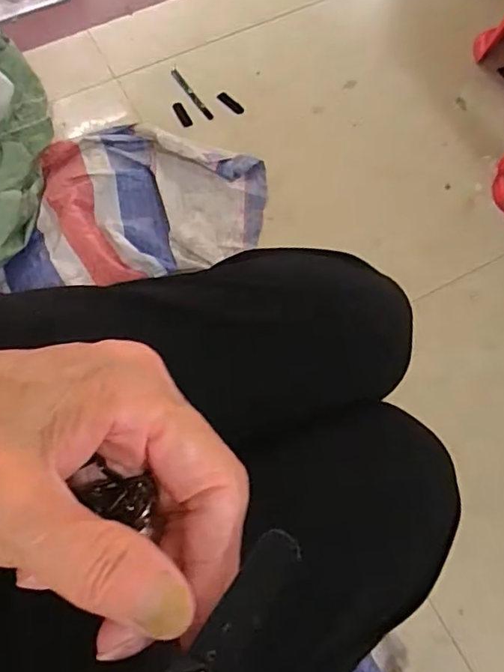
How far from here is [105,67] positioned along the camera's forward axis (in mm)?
907

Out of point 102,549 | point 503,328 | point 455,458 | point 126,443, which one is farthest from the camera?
point 503,328

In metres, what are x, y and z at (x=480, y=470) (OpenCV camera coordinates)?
(0.272, 0.160, 0.698)

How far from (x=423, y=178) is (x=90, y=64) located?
597 mm

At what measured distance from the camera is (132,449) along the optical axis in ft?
0.535

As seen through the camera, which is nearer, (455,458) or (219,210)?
(455,458)

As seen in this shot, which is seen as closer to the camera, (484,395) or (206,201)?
(484,395)

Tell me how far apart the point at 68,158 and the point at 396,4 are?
0.696 m

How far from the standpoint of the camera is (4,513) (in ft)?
0.440

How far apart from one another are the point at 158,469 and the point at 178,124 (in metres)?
0.853

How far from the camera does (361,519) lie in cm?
32.9

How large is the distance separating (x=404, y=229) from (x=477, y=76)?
35.0 cm

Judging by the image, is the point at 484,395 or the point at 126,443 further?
the point at 484,395

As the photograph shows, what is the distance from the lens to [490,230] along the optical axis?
0.847 m

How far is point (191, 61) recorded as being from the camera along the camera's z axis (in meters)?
0.938

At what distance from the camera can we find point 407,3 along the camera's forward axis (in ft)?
3.402

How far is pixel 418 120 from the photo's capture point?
0.917 meters

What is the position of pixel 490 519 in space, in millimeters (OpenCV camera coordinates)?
(276, 212, 685)

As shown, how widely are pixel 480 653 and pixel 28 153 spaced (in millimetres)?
869

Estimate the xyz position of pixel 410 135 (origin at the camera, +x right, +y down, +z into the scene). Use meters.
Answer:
(0.259, -0.332, 0.902)

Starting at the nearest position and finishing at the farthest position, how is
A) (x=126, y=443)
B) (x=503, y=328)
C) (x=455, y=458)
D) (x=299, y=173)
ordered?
(x=126, y=443)
(x=455, y=458)
(x=503, y=328)
(x=299, y=173)

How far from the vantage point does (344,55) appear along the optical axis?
965 mm

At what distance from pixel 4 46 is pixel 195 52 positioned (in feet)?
1.066
